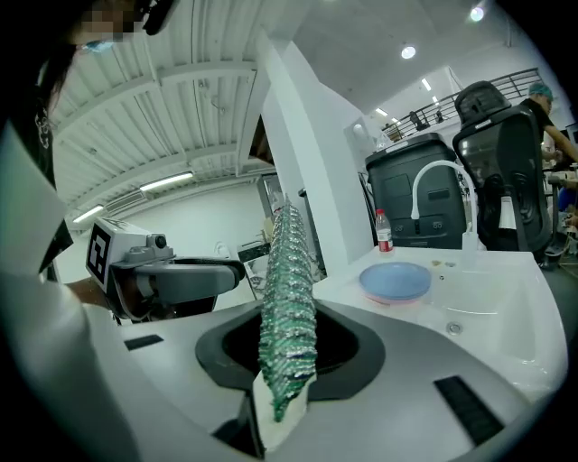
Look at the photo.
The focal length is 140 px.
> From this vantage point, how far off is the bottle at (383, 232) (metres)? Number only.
0.53
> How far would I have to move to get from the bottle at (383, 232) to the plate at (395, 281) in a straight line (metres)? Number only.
0.22
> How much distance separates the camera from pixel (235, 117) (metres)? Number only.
1.74
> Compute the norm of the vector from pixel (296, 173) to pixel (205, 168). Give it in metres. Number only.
2.74
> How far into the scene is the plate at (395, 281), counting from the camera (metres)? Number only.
0.41
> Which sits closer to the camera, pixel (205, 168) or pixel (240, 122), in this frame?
pixel (240, 122)
